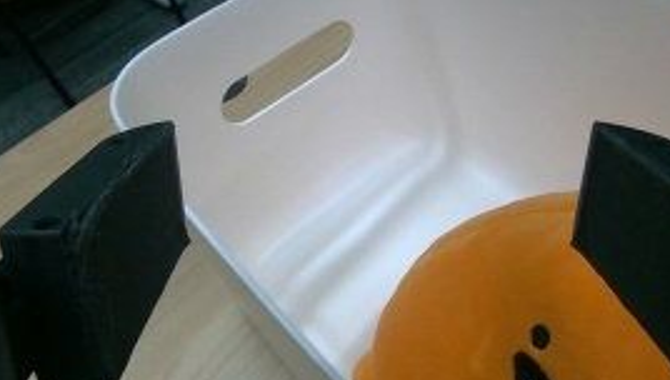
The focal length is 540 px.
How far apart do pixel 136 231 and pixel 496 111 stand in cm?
26.6

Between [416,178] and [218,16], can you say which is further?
[416,178]

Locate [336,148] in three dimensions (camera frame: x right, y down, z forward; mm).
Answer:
(1, -25, 322)

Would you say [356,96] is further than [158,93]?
Yes

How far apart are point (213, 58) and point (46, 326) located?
190 mm

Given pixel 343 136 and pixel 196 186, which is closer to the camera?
pixel 196 186

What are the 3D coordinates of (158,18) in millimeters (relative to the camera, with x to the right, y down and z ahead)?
(-601, -585, 1850)

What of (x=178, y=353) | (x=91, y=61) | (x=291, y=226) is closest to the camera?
(x=178, y=353)

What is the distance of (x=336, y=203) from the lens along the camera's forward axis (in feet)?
1.09

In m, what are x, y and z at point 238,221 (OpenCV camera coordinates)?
(-0.053, 0.017, 0.303)

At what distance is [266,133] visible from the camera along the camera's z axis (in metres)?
0.28

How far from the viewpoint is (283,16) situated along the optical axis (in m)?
0.26

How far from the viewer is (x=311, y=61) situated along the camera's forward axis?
1.466ft

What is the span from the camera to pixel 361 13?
28.3 centimetres

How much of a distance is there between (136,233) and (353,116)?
24.0 cm

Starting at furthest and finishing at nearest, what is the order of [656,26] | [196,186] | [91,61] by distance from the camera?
[91,61] > [196,186] > [656,26]

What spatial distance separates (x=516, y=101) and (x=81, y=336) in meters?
0.27

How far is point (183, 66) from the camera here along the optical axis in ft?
0.78

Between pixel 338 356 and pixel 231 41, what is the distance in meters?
0.16

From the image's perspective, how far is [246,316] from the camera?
304 millimetres

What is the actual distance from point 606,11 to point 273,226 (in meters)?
0.20

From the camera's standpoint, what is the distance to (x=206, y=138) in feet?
0.86

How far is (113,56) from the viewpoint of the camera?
174.7cm
